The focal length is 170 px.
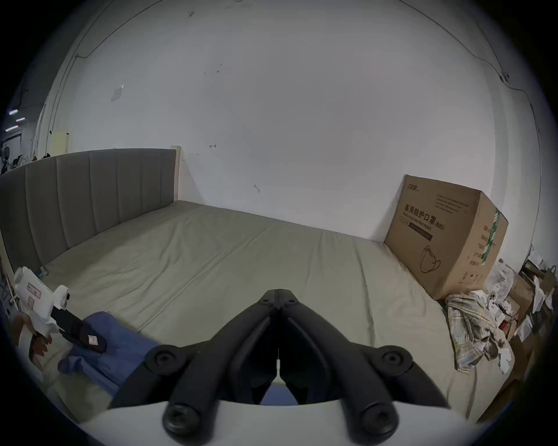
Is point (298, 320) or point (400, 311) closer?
point (298, 320)

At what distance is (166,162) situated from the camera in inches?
32.68

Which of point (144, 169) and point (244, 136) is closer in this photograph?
point (144, 169)

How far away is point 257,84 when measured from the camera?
765mm

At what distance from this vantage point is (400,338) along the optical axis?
11.57 inches

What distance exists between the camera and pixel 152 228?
0.597 m

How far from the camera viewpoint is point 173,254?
47.5 centimetres

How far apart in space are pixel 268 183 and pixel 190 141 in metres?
0.611

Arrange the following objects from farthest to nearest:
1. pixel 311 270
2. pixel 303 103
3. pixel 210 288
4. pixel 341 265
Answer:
pixel 303 103, pixel 341 265, pixel 311 270, pixel 210 288

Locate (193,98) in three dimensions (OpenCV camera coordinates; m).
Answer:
(-0.571, -0.834, 0.804)

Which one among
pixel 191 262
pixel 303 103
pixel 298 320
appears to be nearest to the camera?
pixel 298 320

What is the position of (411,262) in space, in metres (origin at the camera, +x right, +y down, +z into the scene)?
(0.710, 0.209, 0.682)

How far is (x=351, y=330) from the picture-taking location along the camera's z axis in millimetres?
328

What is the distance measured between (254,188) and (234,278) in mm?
657

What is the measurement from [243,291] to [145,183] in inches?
31.27

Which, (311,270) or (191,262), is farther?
(311,270)

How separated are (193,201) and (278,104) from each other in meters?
0.833

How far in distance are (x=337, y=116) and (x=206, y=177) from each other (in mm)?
900

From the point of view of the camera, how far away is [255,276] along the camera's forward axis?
1.565 feet

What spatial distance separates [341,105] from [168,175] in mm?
1149

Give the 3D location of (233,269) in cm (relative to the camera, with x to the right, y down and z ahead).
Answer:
(-14.1, 14.3, 48.8)

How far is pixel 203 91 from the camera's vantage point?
785 mm

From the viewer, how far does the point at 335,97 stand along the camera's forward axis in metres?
0.754
